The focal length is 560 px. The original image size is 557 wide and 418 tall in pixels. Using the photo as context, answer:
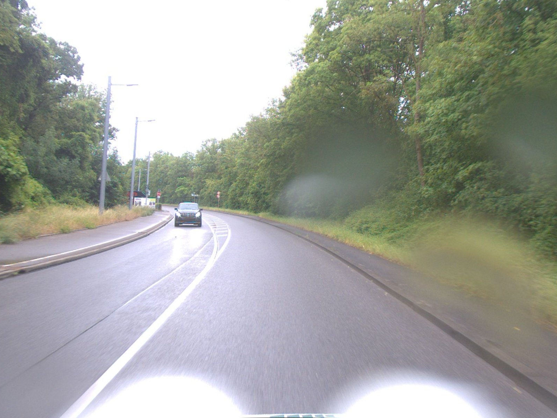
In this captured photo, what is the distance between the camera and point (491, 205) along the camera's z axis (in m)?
17.7

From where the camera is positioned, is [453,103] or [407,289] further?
[453,103]

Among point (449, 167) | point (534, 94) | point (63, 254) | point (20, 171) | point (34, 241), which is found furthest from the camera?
point (449, 167)

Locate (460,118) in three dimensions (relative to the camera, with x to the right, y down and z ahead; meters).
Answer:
(6.61, -3.14, 20.30)

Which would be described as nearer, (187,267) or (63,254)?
(187,267)

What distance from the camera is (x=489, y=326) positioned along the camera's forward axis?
6898mm

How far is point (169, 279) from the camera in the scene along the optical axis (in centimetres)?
1196

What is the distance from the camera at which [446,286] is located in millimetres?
10458

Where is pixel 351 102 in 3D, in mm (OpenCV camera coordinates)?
(4687, -6498, 36013)

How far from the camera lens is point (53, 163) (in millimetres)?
44246

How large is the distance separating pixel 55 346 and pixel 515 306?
6.35 m

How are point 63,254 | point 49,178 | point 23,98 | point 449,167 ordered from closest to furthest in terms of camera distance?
1. point 63,254
2. point 449,167
3. point 23,98
4. point 49,178

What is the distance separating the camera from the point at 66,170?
1796 inches

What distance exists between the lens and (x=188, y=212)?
42.7 m

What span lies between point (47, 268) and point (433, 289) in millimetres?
8982

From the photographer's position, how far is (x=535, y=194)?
1578 centimetres

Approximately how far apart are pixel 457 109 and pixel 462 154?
2.75 meters

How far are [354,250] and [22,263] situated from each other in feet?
34.5

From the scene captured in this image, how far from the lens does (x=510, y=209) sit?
1728 cm

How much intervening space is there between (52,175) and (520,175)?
36.6 metres

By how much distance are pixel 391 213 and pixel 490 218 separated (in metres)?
6.28

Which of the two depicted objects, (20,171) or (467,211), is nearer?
(467,211)

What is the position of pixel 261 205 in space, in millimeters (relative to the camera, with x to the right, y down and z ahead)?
(-2372, -442, 79160)
